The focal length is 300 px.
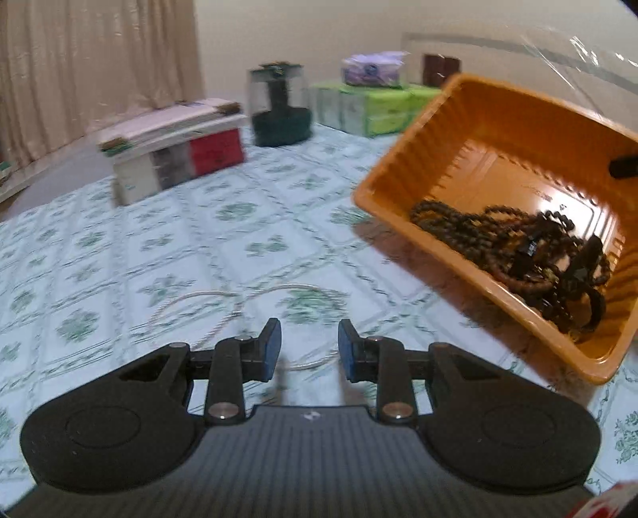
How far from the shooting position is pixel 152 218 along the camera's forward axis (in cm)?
34.3

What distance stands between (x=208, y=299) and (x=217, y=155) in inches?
12.17

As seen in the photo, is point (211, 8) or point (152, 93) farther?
point (152, 93)

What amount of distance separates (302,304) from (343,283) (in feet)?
0.129

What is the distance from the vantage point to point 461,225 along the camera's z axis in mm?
245

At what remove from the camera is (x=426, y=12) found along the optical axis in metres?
1.228

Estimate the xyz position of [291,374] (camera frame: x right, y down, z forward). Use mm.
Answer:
(-12, 74, 170)

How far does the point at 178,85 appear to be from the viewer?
1.523 meters

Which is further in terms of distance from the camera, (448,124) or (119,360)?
(448,124)

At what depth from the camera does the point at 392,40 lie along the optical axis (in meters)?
1.401

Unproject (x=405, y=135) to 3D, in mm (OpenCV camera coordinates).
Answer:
(94, -118, 271)

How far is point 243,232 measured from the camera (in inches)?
11.77

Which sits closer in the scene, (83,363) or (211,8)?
(83,363)

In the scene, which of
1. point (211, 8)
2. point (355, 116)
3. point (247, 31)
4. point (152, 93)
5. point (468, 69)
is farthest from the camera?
point (152, 93)

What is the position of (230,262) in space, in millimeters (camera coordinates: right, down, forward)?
(-73, 9, 262)

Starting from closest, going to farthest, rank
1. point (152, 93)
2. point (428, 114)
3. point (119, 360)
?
1. point (119, 360)
2. point (428, 114)
3. point (152, 93)

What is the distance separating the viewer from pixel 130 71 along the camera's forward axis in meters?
1.367

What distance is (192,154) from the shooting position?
0.428 m

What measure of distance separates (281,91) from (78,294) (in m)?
0.461

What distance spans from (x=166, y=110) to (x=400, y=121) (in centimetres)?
46.4

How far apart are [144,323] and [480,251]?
0.278 meters

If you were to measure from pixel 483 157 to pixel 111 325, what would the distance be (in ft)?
1.309

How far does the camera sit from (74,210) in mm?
401
